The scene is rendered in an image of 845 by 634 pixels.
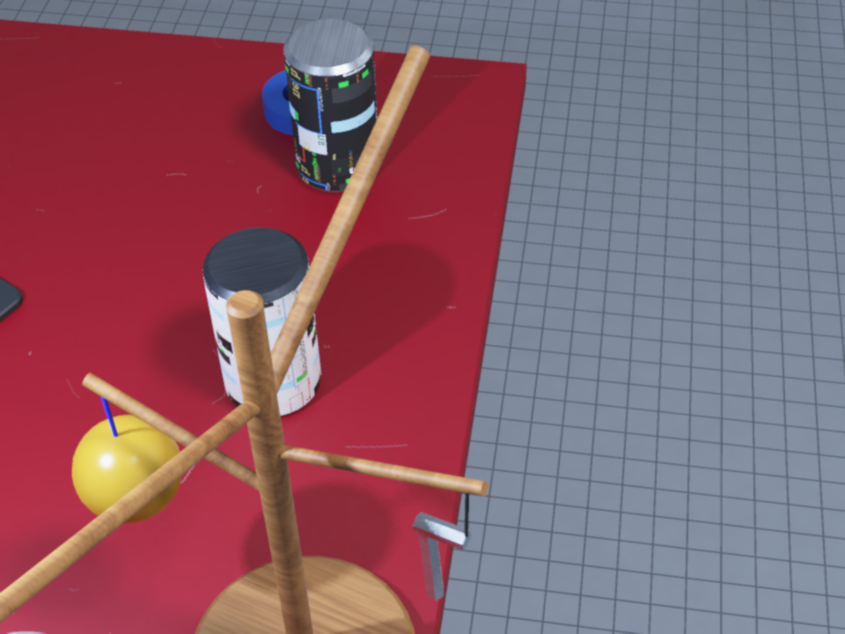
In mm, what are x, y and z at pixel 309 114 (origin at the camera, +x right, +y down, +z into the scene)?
(-84, -150, 986)

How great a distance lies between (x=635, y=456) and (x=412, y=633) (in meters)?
0.94

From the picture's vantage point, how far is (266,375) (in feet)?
1.87

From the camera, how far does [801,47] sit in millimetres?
2218

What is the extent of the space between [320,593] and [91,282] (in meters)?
0.33

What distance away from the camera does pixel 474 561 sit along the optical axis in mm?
1575

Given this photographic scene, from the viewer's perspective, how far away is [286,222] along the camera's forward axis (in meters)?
1.02

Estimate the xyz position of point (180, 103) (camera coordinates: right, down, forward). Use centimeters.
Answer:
(-20.4, -18.0, 111.9)

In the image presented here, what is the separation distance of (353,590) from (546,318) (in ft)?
3.50

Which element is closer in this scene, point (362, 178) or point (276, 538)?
point (362, 178)

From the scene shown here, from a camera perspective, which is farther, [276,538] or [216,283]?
[216,283]

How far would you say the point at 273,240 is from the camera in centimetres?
83.8

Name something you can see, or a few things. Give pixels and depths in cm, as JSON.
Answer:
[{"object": "can", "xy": [330, 99], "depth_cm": 97.0}]

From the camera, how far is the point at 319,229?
1.02m

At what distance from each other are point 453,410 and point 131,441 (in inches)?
11.06

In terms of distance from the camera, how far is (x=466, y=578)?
155.9cm

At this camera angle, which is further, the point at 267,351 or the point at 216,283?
the point at 216,283

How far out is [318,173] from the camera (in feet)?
3.37
